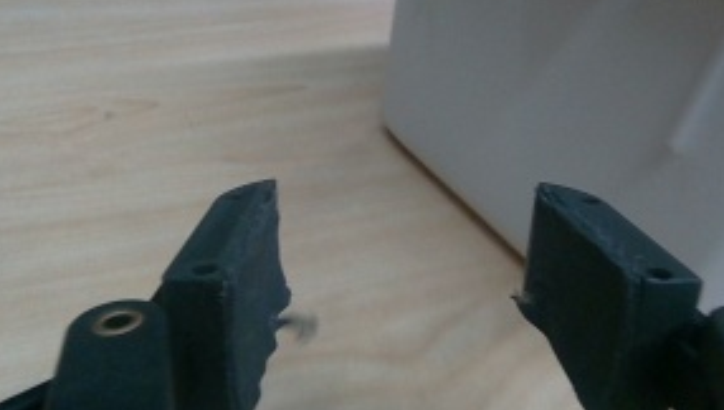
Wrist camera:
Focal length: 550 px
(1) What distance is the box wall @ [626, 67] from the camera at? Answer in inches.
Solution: Around 5.7 inches
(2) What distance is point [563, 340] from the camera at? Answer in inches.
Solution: Around 3.6 inches
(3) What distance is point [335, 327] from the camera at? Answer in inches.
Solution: Around 6.4 inches
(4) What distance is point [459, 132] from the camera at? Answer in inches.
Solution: Around 8.1 inches
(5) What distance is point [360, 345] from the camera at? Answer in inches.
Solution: Around 6.3 inches
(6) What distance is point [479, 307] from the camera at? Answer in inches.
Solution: Around 7.0 inches
